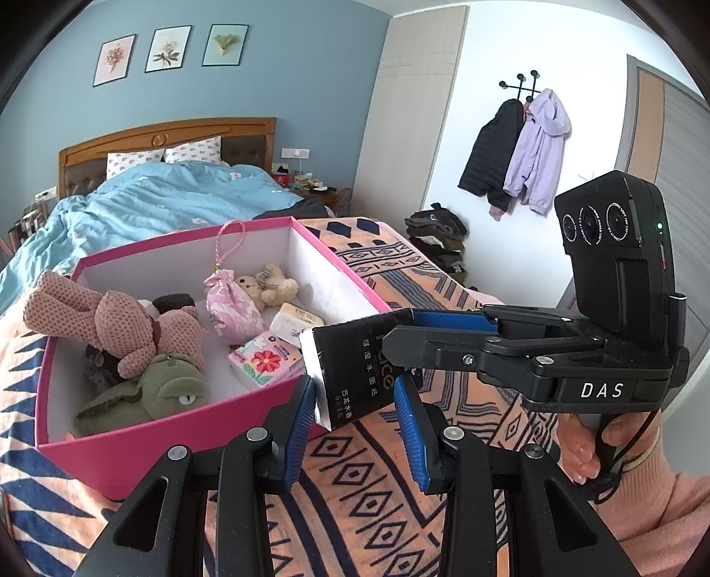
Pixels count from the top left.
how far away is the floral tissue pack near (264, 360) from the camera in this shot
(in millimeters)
Around 254 mm
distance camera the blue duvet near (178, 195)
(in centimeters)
Around 99.4 cm
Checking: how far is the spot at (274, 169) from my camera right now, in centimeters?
Around 194.1 cm
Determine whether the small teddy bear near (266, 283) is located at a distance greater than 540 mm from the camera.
No
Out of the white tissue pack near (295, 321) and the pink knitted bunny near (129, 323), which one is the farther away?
The white tissue pack
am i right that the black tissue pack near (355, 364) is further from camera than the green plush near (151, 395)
No
